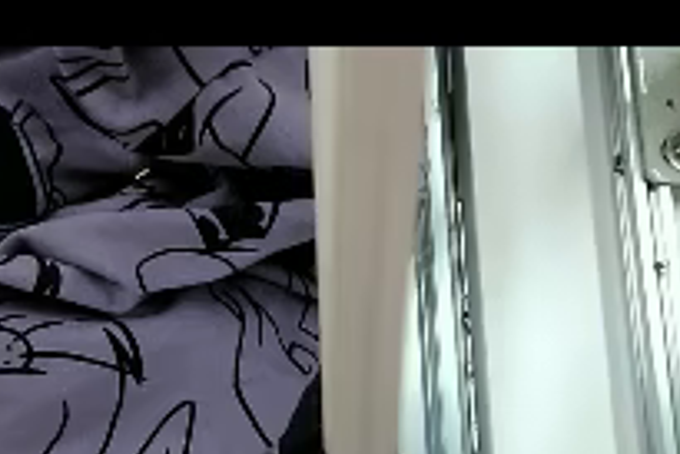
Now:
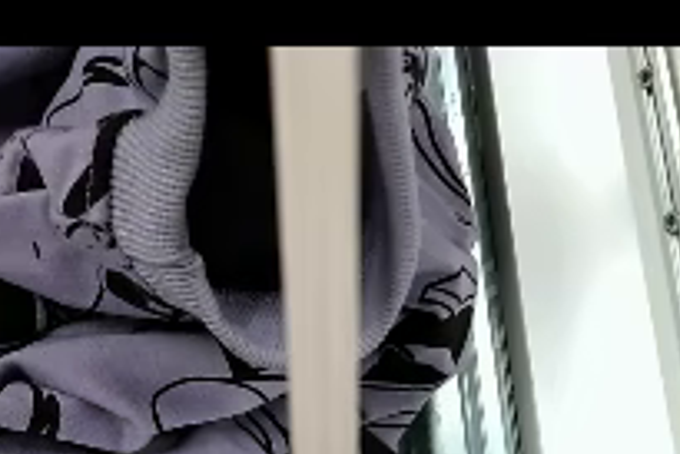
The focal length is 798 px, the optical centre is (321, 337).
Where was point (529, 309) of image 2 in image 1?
[485, 237]
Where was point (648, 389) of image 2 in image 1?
[588, 313]
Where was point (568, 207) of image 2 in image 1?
[527, 149]
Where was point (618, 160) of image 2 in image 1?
[576, 110]
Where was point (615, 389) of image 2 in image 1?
[558, 311]
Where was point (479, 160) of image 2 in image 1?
[448, 104]
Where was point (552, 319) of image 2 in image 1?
[505, 247]
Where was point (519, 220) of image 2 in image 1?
[481, 159]
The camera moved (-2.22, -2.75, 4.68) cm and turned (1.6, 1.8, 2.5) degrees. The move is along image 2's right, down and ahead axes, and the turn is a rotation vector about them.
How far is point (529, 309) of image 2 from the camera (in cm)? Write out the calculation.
Same point in image 1: (485, 237)
Lens distortion: small
Without the rotation = (485, 237) rotated by (-1.6, -1.8, -2.5) degrees = (455, 254)
Disparity in x = 455 − 529 = -74 px
Pixels from centre = 455 − 321 = 134 px
Depth = (focal length × move right − pixels from centre × move ahead) / disparity = (798 × (-2.22) − 134 × 4.68) / (-74) = (-1771.56 − 627.12) / (-74) = -2398.68 / (-74) = 32.4 cm
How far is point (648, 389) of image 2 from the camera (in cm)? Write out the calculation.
Same point in image 1: (588, 313)
Lens distortion: small
Without the rotation = (588, 313) rotated by (-1.6, -1.8, -2.5) degrees = (559, 324)
Disparity in x = 559 − 648 = -89 px
Pixels from centre = 559 − 321 = 238 px
Depth = (focal length × move right − pixels from centre × move ahead) / disparity = (798 × (-2.22) − 238 × 4.68) / (-89) = (-1771.56 − 1113.84) / (-89) = -2885.4 / (-89) = 32.4 cm
